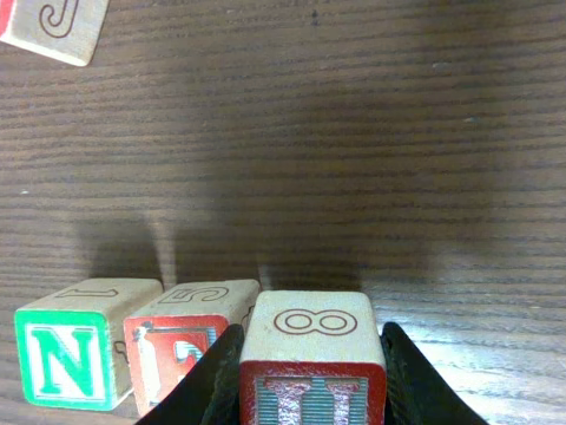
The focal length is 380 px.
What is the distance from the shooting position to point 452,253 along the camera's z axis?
0.112 m

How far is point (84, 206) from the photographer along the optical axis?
0.136 metres

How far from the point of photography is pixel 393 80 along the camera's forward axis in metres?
0.109

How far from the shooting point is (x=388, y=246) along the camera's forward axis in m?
0.115

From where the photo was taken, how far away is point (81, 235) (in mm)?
138

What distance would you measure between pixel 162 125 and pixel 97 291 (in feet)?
0.185

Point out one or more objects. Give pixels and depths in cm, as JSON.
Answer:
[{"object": "J-marked block", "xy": [58, 27], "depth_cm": 11.2}, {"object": "red-framed block", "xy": [309, 325], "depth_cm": 8.6}]

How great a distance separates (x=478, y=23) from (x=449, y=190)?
0.154ft

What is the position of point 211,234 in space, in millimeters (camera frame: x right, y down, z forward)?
(-23, 7, 127)

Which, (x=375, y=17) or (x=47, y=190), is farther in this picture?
(x=47, y=190)

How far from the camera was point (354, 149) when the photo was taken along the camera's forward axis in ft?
0.375

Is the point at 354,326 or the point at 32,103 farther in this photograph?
the point at 32,103

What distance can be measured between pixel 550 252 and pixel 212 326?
9.7cm

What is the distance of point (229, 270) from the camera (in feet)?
0.419

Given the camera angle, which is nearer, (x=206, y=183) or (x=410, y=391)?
(x=410, y=391)

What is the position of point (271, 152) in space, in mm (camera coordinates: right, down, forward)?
(-3, -18, 120)

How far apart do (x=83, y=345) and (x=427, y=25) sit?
0.428 ft

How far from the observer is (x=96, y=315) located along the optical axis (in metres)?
0.106
